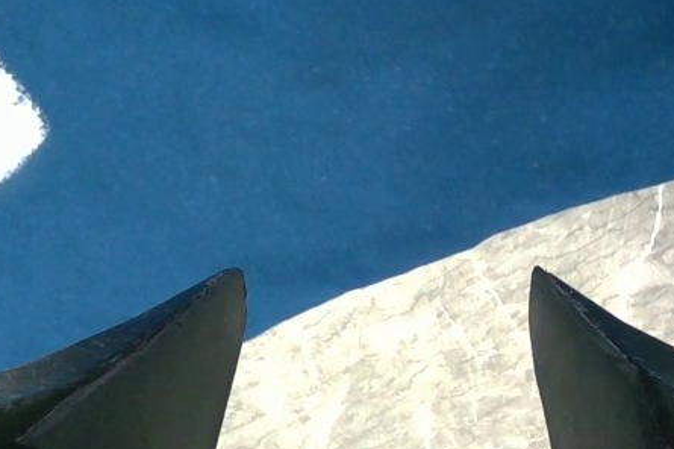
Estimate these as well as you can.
What's the distance from the claw tips to the blue cloth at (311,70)?
4.0 in.
